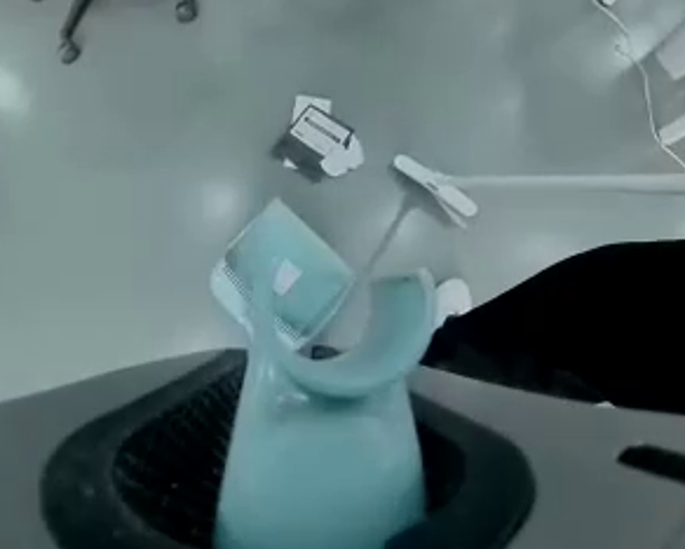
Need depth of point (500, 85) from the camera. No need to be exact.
102 cm.
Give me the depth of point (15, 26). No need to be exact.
73 cm.
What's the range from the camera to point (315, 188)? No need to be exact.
87 cm.
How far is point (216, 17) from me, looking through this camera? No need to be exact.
86 cm.
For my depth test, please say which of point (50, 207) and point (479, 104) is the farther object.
Point (479, 104).
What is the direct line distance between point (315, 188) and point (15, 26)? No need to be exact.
127 cm.
